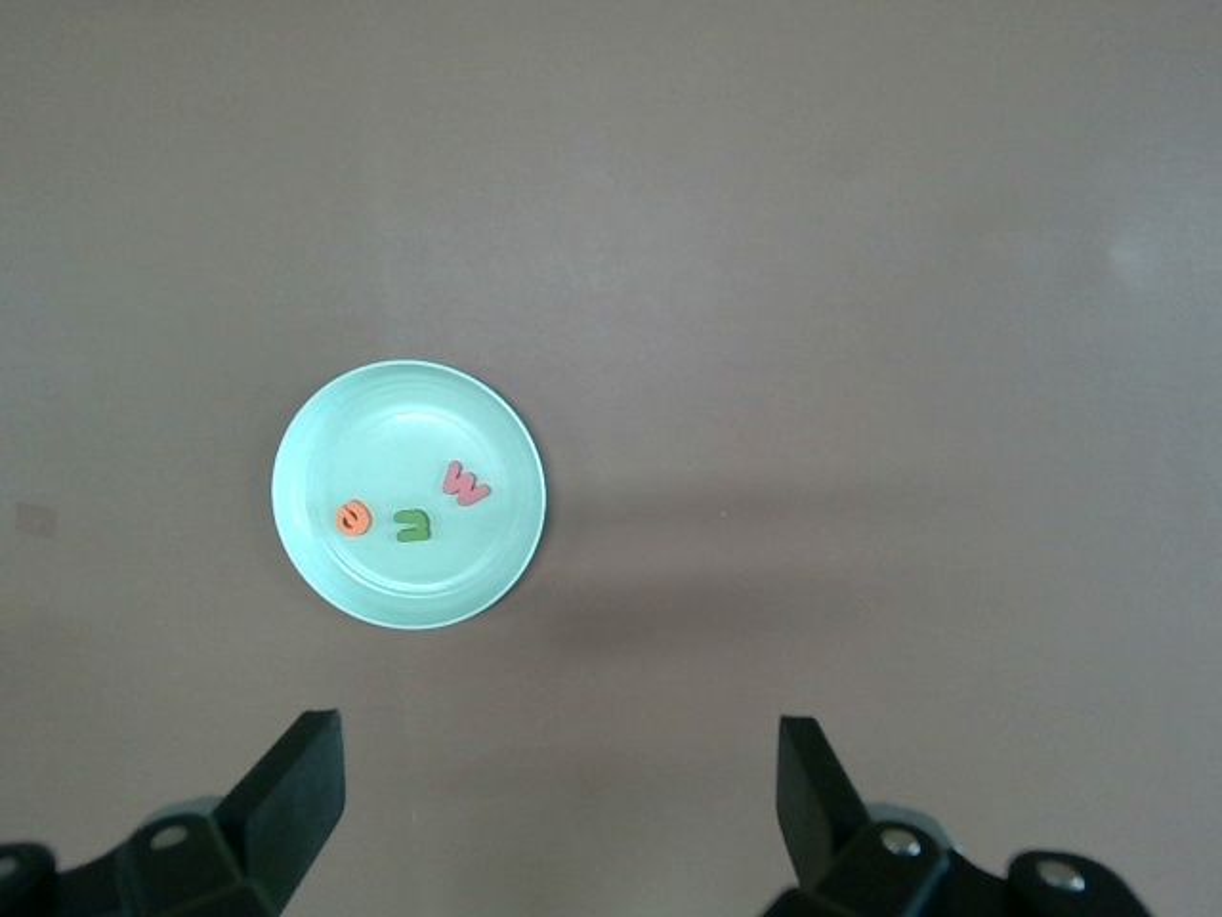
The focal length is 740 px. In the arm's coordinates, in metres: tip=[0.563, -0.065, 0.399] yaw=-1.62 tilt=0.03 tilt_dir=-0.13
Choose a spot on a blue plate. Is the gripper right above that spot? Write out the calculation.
Blue plate: at (409, 491)
Spot straight below the gripper: (595, 493)
Gap right in the picture ~ -0.139 m
Gap up in the picture ~ 0.004 m
Picture right, in the arm's axes = (cos(yaw), sin(yaw)) = (cos(-1.62), sin(-1.62)) = (-0.049, -0.999)
Picture up, in the arm's axes = (-sin(yaw), cos(yaw)) = (0.999, -0.049)
Move = gap right * picture right + gap up * picture up = -0.139 * (-0.049, -0.999) + 0.004 * (0.999, -0.049) = (0.011, 0.139) m
New position = tip + move = (0.563, -0.065) + (0.011, 0.139) = (0.574, 0.074) m
Length of the move = sqrt(0.011**2 + 0.139**2) = 0.139 m
Lined up (within 0.02 m)? 0.139 >= 0.02, so no
